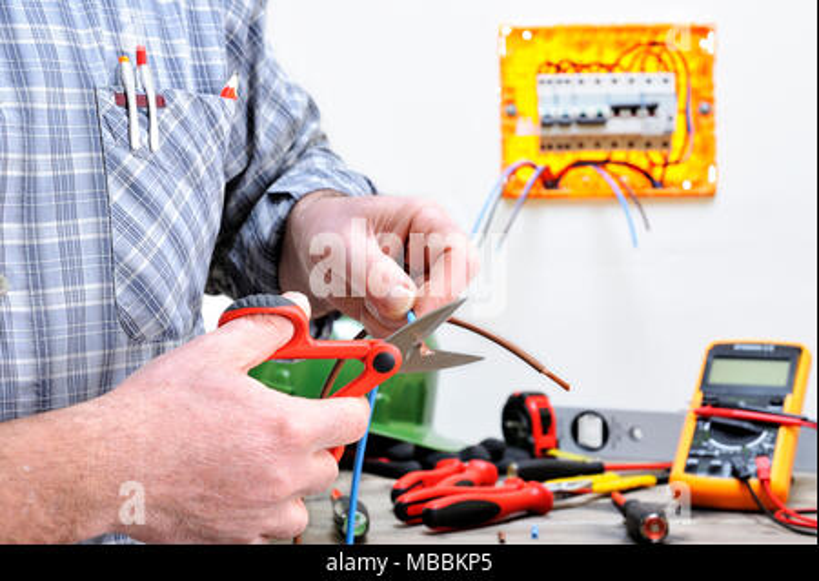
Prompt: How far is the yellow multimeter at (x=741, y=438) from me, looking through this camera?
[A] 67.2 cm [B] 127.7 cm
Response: [B] 127.7 cm

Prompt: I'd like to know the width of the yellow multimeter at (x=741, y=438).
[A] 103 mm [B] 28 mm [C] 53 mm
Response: [A] 103 mm

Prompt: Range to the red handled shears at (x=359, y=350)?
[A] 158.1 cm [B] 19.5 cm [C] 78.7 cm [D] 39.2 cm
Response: [C] 78.7 cm

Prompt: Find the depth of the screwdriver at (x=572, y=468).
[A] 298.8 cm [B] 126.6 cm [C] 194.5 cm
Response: [B] 126.6 cm

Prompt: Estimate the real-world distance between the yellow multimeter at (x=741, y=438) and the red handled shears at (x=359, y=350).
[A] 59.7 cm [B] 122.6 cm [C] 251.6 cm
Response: [A] 59.7 cm

